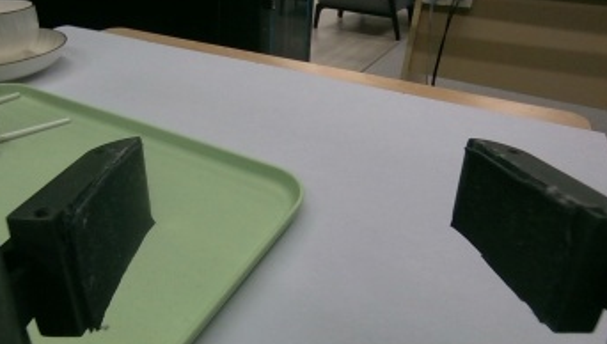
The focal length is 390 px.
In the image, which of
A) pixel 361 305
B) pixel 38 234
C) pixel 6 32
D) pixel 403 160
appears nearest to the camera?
pixel 38 234

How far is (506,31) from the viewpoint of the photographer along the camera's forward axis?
1396 millimetres

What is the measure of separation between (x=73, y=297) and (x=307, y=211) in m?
0.204

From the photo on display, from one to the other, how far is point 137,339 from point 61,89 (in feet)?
1.179

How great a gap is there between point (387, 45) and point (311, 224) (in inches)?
127.97

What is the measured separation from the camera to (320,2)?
3492mm

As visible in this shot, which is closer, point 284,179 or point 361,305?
point 361,305

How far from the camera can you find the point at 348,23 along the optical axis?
3.904m

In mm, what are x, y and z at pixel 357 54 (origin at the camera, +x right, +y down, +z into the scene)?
(417, -917, 3022)

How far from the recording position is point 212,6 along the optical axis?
158.4 cm

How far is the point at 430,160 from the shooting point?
332 millimetres

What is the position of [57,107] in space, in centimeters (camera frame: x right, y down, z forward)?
(-24.8, -6.5, 37.4)

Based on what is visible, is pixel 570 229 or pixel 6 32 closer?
pixel 570 229

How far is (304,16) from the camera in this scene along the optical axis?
2120mm

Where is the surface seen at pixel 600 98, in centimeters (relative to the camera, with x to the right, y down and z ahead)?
(101.1, -25.1, 136.4)

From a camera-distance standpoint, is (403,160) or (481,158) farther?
(403,160)

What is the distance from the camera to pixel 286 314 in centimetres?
19.6

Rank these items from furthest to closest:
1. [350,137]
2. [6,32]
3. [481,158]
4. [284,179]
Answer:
[6,32] > [350,137] > [284,179] > [481,158]

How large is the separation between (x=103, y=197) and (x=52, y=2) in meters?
1.257

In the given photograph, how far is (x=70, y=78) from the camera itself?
451mm

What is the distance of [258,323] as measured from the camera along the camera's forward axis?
191 millimetres

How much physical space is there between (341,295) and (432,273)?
0.182 ft

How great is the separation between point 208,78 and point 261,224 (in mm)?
280
